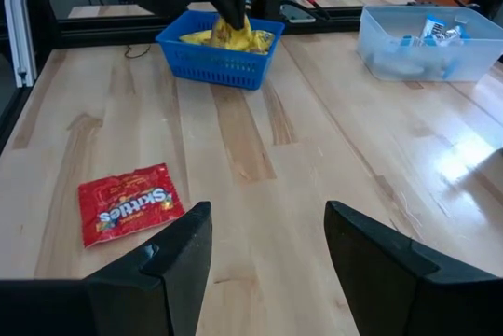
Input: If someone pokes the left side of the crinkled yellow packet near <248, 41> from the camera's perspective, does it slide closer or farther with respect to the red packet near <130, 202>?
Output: farther
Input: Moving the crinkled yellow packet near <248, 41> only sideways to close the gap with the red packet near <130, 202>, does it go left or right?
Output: left
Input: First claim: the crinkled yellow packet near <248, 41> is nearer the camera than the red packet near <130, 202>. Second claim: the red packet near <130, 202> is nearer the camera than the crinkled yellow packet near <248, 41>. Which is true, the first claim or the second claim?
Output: the second claim
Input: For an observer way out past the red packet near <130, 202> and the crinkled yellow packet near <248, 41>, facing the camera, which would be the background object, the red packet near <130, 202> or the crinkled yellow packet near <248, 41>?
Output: the red packet
